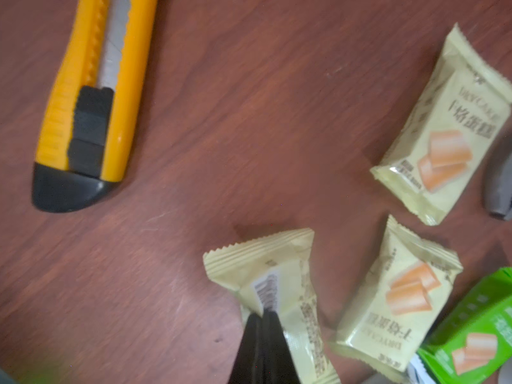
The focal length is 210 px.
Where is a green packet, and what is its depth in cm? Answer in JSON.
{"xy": [493, 322], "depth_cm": 13.0}
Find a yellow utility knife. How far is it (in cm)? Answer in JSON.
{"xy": [94, 100], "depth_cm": 8.9}
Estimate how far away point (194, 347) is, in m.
0.126
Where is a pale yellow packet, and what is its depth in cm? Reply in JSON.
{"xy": [433, 156], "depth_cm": 10.9}
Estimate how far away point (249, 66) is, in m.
0.108
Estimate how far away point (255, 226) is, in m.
0.120
